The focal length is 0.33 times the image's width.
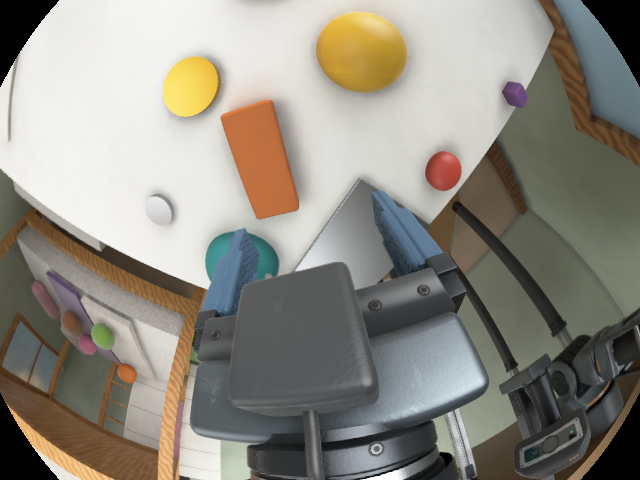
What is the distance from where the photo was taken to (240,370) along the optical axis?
3.7 cm

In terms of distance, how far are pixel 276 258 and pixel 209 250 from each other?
0.092 m

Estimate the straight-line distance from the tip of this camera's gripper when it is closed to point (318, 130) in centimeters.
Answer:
10.9

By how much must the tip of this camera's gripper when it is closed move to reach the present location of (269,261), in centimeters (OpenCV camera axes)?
(-5.9, 3.9, 11.2)

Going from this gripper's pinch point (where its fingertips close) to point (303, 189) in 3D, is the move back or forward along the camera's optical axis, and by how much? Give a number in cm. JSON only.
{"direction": "forward", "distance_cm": 8.1}

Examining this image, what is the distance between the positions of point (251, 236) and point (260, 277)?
2.11 inches

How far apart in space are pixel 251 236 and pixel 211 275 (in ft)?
0.245

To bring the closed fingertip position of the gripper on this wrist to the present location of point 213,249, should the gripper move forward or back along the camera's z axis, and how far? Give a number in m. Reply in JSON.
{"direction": "forward", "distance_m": 0.093}

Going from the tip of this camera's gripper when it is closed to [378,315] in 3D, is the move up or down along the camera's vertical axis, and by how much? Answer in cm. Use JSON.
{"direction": "down", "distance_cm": 3.5}

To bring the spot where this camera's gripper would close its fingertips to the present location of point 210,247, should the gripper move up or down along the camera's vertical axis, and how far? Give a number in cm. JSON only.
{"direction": "down", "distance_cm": 2.1}

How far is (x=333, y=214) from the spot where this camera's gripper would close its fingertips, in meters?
0.105

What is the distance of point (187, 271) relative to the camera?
0.297 meters

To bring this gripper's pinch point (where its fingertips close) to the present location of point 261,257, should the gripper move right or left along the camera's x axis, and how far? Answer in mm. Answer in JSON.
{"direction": "left", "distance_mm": 67}

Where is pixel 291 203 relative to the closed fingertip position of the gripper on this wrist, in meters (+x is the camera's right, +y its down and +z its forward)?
(-0.023, -0.027, 0.063)

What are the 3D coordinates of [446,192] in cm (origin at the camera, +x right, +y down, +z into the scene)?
(17.6, -6.6, 25.7)

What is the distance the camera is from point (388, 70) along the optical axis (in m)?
0.136

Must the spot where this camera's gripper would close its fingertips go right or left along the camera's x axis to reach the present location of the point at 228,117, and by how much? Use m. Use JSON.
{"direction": "left", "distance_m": 0.076}

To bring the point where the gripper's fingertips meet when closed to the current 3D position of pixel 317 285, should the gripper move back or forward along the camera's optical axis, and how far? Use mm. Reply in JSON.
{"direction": "back", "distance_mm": 106}

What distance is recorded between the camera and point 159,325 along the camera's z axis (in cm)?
94.0

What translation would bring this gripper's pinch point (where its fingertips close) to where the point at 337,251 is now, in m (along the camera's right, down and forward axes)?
(0.031, 0.027, 0.135)
